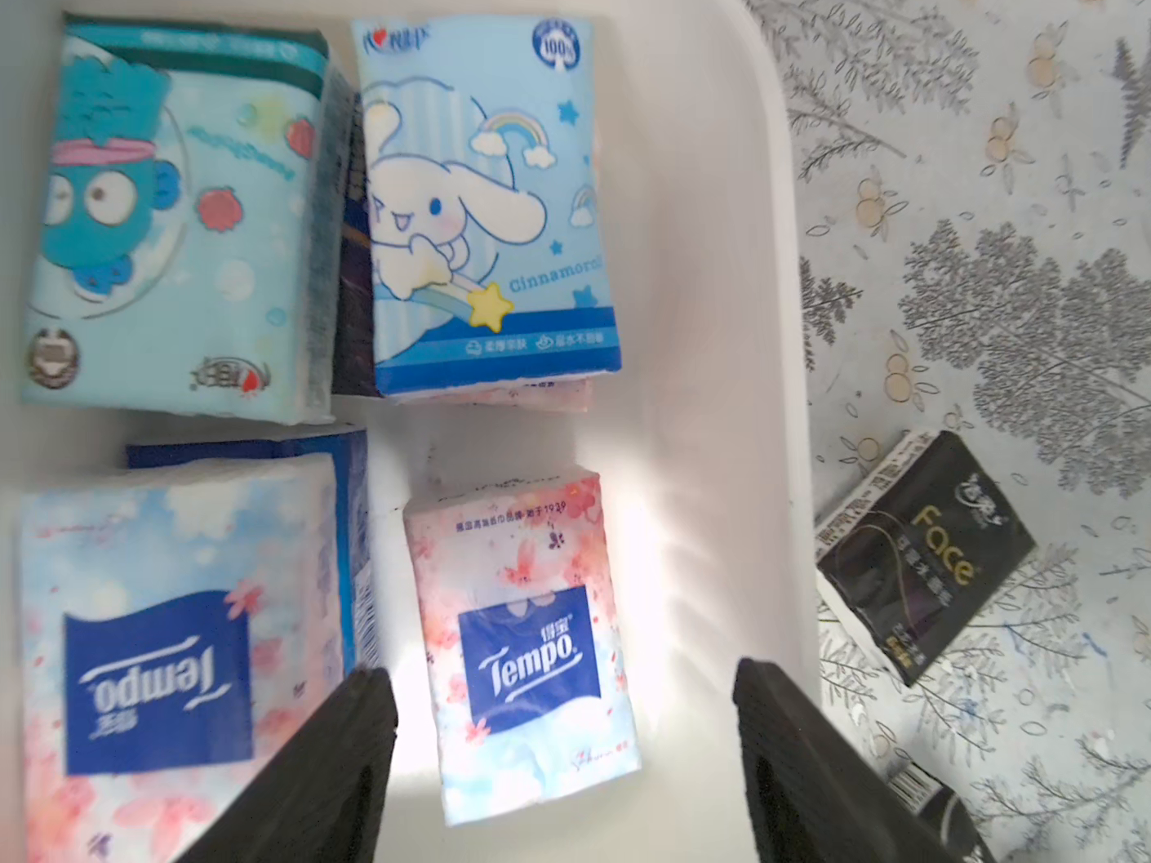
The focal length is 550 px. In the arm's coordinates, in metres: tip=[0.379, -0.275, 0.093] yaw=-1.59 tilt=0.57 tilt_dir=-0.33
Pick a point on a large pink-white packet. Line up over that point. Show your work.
Large pink-white packet: pixel (159, 647)
Spot straight below the gripper: (521, 605)
Gap right in the image ≈ -0.070 m
Gap up in the image ≈ 0.005 m, ignoring height (the point only appears below the landing spot because of the viewpoint)
Image right, in the arm's axes = (cos(yaw), sin(yaw)) = (cos(-1.59), sin(-1.59)) = (-0.019, -1.000)
Image up, in the arm's axes = (-sin(yaw), cos(yaw)) = (1.000, -0.019)
Move = gap right × image right + gap up × image up = -0.070 × (-0.019, -1.000) + 0.005 × (1.000, -0.019) = (0.006, 0.070) m
Target = tip + move = (0.379, -0.275) + (0.006, 0.070) = (0.385, -0.205) m
Length of the move = √(0.006² + 0.070²) = 0.070 m
Lined up already (within 0.02 m)? 0.070 ≥ 0.02, so no
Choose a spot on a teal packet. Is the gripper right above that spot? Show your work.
Teal packet: pixel (169, 222)
Spot straight below the gripper: (521, 605)
Gap right in the image ≈ -0.070 m
Gap up in the image ≈ 0.078 m
Image right, in the arm's axes = (cos(yaw), sin(yaw)) = (cos(-1.59), sin(-1.59)) = (-0.019, -1.000)
Image up, in the arm's axes = (-sin(yaw), cos(yaw)) = (1.000, -0.019)
Move = gap right × image right + gap up × image up = -0.070 × (-0.019, -1.000) + 0.078 × (1.000, -0.019) = (0.079, 0.069) m
Target = tip + move = (0.379, -0.275) + (0.079, 0.069) = (0.458, -0.206) m
Length of the move = √(0.079² + 0.069²) = 0.105 m
Lined up (within 0.02 m)? 0.105 ≥ 0.02, so no
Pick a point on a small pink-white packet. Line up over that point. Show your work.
Small pink-white packet: pixel (524, 647)
Spot straight below the gripper: (521, 605)
Gap right in the image ≈ 0.001 m
Gap up in the image ≈ -0.010 m
Image right, in the arm's axes = (cos(yaw), sin(yaw)) = (cos(-1.59), sin(-1.59)) = (-0.019, -1.000)
Image up, in the arm's axes = (-sin(yaw), cos(yaw)) = (1.000, -0.019)
Move = gap right × image right + gap up × image up = 0.001 × (-0.019, -1.000) + (-0.010) × (1.000, -0.019) = (-0.010, -0.001) m
Target = tip + move = (0.379, -0.275) + (-0.010, -0.001) = (0.369, -0.276) m
Length of the move = √((-0.010)² + (-0.001)²) = 0.010 m
Lined up already (within 0.02 m)? 0.010 < 0.02, so yes
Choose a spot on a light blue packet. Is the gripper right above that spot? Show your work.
Light blue packet: pixel (482, 205)
Spot straight below the gripper: (521, 605)
Gap right in the image ≈ -0.012 m
Gap up in the image ≈ 0.083 m
Image right, in the arm's axes = (cos(yaw), sin(yaw)) = (cos(-1.59), sin(-1.59)) = (-0.019, -1.000)
Image up, in the arm's axes = (-sin(yaw), cos(yaw)) = (1.000, -0.019)
Move = gap right × image right + gap up × image up = -0.012 × (-0.019, -1.000) + 0.083 × (1.000, -0.019) = (0.083, 0.010) m
Target = tip + move = (0.379, -0.275) + (0.083, 0.010) = (0.462, -0.265) m
Length of the move = √(0.083² + 0.010²) = 0.084 m
Lined up (within 0.02 m)? 0.084 ≥ 0.02, so no
